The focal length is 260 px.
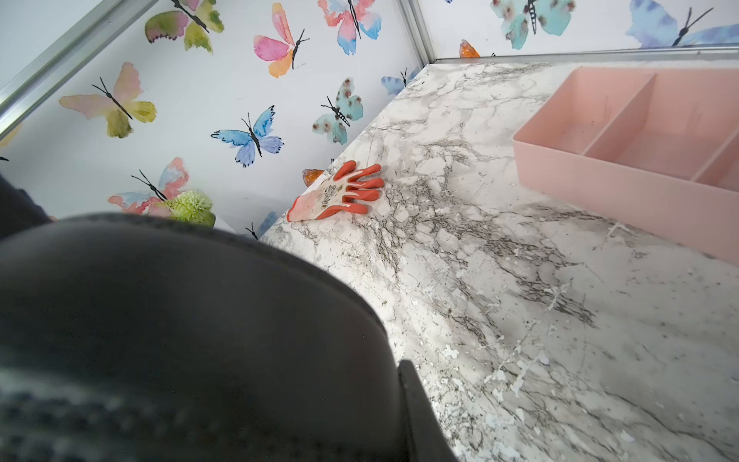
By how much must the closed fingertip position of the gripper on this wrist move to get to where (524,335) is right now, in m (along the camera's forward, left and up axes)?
(0.150, -0.144, -0.043)

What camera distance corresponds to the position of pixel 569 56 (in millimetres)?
420

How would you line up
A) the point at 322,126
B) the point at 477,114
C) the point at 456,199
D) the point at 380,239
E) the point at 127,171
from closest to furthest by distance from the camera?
the point at 456,199 < the point at 380,239 < the point at 477,114 < the point at 127,171 < the point at 322,126

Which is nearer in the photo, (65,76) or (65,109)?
(65,76)

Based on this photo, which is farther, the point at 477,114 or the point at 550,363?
the point at 477,114

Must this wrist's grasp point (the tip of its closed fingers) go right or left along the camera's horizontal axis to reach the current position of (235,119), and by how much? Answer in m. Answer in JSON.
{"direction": "left", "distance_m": 0.286}

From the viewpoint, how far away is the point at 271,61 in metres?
0.53

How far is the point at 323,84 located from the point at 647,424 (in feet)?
2.24

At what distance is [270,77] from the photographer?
54.6cm

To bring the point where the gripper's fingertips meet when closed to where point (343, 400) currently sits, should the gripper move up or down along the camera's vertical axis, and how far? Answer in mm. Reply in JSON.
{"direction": "up", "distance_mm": 18}

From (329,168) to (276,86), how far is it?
19.4cm

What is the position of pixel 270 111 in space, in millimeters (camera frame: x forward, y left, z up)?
(570, 222, 243)

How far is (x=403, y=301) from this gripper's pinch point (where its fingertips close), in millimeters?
239

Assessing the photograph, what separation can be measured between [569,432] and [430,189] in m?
0.30

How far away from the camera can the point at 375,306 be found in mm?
346

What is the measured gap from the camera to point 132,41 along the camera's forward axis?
0.43 metres

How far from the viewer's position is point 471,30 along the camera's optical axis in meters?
0.54

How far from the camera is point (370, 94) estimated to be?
0.66 metres

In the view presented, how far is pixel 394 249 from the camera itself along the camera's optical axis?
38.2 cm

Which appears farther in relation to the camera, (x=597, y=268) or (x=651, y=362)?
(x=597, y=268)

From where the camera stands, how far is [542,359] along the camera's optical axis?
0.23 meters

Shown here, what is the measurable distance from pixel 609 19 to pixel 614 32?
21mm

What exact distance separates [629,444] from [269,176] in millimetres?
665

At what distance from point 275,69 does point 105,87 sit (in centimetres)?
28.3

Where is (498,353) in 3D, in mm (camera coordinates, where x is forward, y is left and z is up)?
(248, -122, -111)

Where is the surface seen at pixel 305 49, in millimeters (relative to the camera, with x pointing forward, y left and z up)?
(557, 142, 361)

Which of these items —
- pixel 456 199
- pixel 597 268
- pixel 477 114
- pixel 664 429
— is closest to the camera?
pixel 664 429
